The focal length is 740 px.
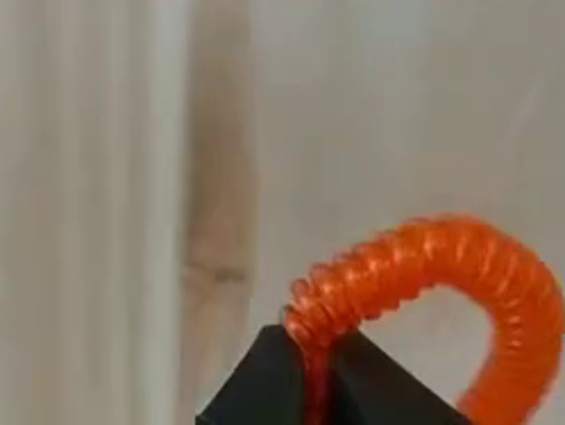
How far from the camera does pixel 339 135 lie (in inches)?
5.93

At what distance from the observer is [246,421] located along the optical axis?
2.90 inches

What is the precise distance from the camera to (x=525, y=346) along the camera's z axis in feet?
0.381

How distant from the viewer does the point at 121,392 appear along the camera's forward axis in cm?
17.1

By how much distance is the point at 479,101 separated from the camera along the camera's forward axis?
145 millimetres

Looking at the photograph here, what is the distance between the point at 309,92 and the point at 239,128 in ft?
0.054

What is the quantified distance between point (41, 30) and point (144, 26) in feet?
0.075

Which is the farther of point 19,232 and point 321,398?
point 19,232

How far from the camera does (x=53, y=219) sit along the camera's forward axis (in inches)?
6.49

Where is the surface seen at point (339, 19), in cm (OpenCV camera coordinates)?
(1.1, -3.8, 14.6)

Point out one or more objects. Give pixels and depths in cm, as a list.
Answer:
- orange spring keychain [527, 312]: 11.3 cm

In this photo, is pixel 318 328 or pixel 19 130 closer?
pixel 318 328

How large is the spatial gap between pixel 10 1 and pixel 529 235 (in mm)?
119

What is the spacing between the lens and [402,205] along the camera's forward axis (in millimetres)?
152

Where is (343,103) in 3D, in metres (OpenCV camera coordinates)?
(0.012, -0.022, 0.149)

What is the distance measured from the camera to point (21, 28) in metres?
0.157

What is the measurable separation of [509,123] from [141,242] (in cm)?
8.1
